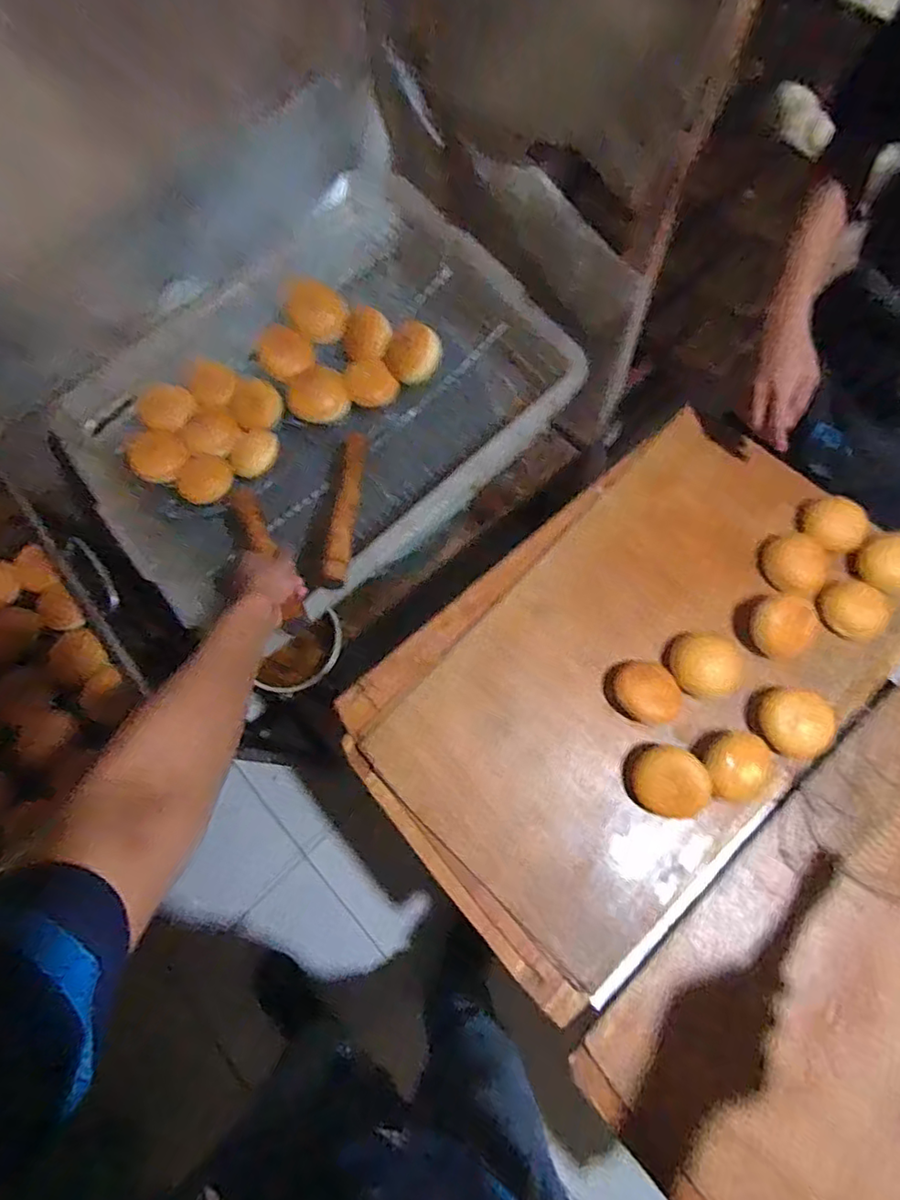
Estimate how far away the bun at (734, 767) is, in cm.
69.5
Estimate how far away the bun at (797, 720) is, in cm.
70.8
